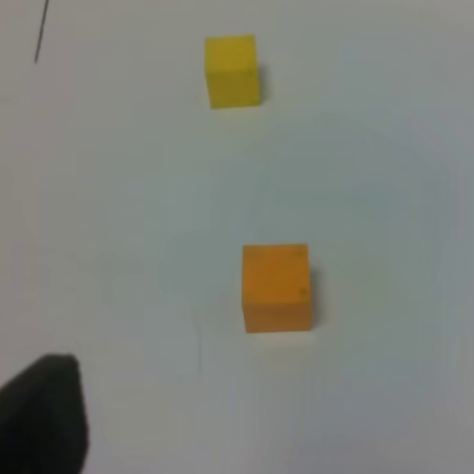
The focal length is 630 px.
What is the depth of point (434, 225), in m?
0.447
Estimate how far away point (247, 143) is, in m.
0.496
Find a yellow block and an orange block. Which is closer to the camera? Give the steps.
Yellow block: pixel (231, 67), depth: about 48.9 cm
Orange block: pixel (275, 270), depth: about 37.5 cm
Depths: 37.5 < 48.9
Closer to the camera: orange block
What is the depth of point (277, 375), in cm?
37.7
